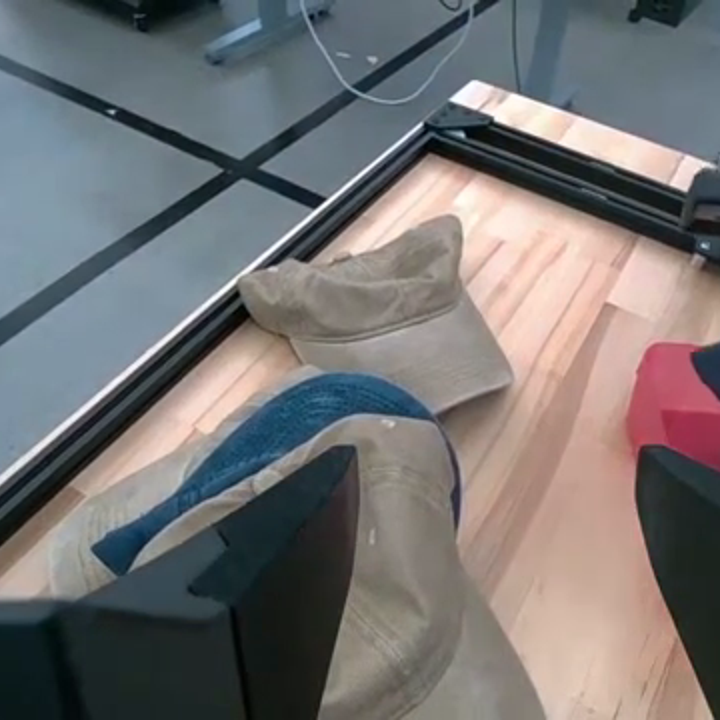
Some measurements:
To get my fingers lined up with the lighter blue hat located at [299, 435], which way and how far do I move sideways? No need to be exact. left: 0.10 meters
By how much should the gripper move forward to bring its tips level with the lighter blue hat located at [299, 435]? No need to be exact. 0.26 meters
